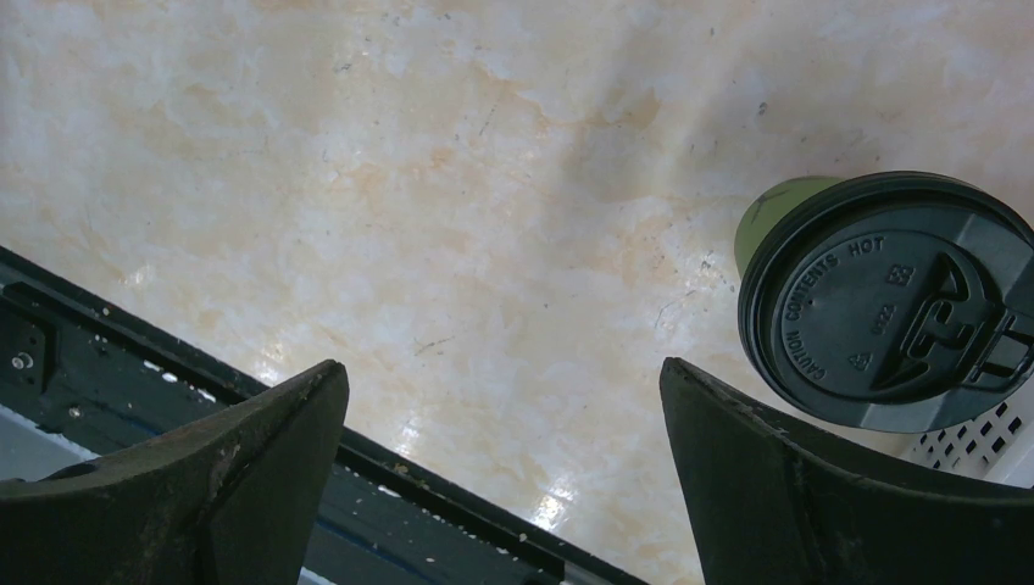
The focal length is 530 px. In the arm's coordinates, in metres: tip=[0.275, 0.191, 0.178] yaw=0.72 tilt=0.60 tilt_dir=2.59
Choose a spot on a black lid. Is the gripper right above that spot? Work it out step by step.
Black lid: pixel (888, 291)
Going straight down, the gripper lands at: (565, 248)
Error right in the picture ≈ 0.116 m
Error up in the picture ≈ 0.017 m, ignoring height (the point only appears below the landing spot because of the viewpoint)
Picture right, in the arm's axes = (cos(yaw), sin(yaw)) = (cos(0.72), sin(0.72)) = (0.752, 0.659)
Picture up, in the arm's axes = (-sin(yaw), cos(yaw)) = (-0.659, 0.752)
Move = error right × picture right + error up × picture up = 0.116 × (0.752, 0.659) + 0.017 × (-0.659, 0.752) = (0.076, 0.089) m
Target = tip + move = (0.275, 0.191) + (0.076, 0.089) = (0.351, 0.280) m
Distance to move = √(0.076² + 0.089²) = 0.117 m
Lined up (within 0.02 m)? 0.117 ≥ 0.02, so no
